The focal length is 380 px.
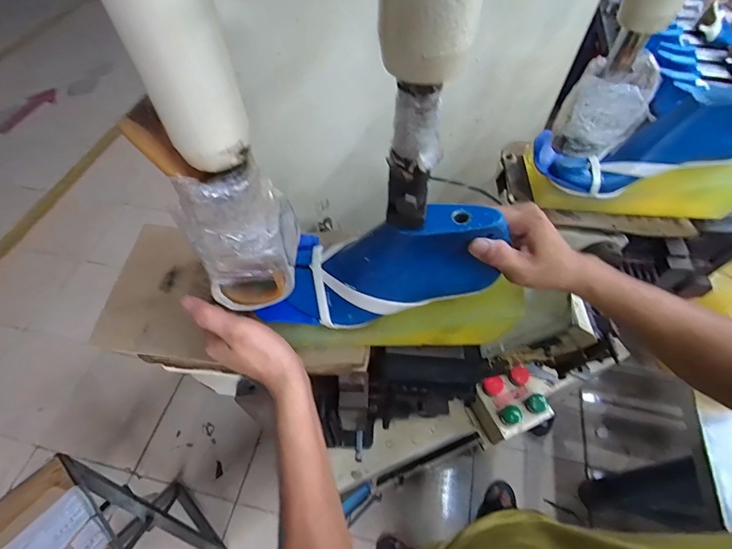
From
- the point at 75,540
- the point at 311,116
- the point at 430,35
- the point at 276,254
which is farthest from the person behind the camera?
the point at 75,540

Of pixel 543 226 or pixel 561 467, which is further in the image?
pixel 561 467

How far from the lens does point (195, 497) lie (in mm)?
1289

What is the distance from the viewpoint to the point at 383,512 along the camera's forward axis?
4.218 feet

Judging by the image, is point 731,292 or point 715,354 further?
point 731,292

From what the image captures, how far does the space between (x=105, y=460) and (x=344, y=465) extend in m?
1.15

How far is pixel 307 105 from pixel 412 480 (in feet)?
4.29

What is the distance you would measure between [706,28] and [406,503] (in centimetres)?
215.1

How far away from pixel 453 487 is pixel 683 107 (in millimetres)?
1294

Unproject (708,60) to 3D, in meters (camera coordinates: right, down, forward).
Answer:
(1.386, -0.868, 1.531)

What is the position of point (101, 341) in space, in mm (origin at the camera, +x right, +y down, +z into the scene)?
(-303, 77, 433)

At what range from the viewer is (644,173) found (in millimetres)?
544

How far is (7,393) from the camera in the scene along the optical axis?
1510 millimetres

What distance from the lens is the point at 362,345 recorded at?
467mm

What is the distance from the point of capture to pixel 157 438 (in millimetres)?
1420

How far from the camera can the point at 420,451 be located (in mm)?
795

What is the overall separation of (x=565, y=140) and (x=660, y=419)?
4.529 ft

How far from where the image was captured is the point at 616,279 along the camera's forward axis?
38.1cm

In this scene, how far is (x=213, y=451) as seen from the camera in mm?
1388

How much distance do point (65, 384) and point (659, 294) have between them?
1.93 m

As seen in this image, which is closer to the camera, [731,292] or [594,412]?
[731,292]

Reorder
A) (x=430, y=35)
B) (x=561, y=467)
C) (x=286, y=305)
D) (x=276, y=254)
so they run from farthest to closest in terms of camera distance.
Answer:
(x=561, y=467) → (x=286, y=305) → (x=276, y=254) → (x=430, y=35)

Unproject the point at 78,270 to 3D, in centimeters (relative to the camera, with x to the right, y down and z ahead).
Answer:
(-135.7, -1.7, 178.6)
